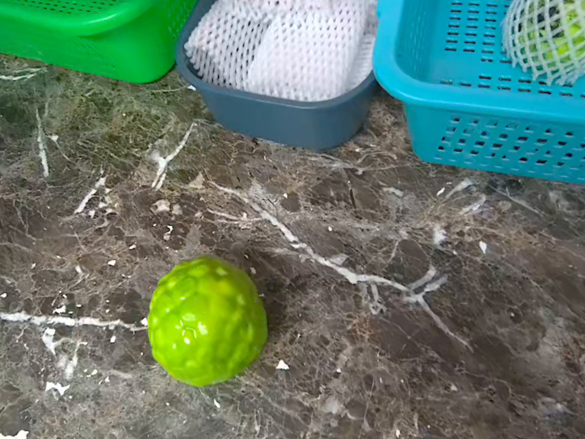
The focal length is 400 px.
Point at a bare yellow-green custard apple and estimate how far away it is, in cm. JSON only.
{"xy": [208, 314], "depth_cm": 22.6}
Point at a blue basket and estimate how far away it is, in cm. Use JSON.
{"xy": [442, 18], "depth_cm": 36.7}
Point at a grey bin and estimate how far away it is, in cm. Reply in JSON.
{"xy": [319, 125], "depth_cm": 30.0}
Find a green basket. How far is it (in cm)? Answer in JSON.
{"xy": [97, 21], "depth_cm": 29.7}
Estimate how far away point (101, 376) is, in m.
0.294
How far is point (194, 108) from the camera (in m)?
0.380
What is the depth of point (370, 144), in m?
0.336
